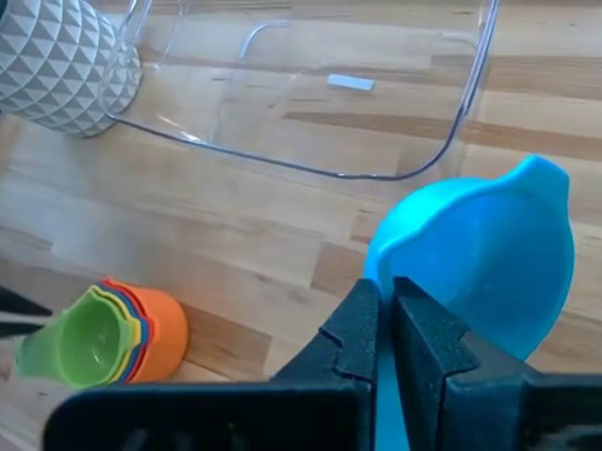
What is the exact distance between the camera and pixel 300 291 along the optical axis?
1.058 ft

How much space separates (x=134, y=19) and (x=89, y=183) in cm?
19.4

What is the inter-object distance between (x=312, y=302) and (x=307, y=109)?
166 mm

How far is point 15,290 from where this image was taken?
1.517 ft

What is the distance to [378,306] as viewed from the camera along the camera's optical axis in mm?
85

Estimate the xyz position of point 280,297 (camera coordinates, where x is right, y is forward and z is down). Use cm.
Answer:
(-1.5, 32.8, 5.8)

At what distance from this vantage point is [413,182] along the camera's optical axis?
302 mm

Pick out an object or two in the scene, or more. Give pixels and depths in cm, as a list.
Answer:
- bowl (475, 271): 12.8 cm

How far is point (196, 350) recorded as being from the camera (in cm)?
35.1

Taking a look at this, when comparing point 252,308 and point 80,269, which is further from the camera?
point 80,269

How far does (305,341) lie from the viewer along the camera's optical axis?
0.312 meters

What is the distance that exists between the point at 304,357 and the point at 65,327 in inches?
12.72

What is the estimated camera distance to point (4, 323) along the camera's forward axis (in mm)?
331

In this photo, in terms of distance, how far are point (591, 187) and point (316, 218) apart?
19.7cm

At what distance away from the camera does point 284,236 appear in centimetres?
33.9

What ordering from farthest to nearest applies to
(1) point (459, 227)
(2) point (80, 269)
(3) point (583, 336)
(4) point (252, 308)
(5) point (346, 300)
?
1. (2) point (80, 269)
2. (4) point (252, 308)
3. (3) point (583, 336)
4. (1) point (459, 227)
5. (5) point (346, 300)

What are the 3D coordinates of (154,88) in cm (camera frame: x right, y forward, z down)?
(-15.1, 44.2, -14.3)

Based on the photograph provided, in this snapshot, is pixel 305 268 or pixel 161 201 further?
pixel 161 201
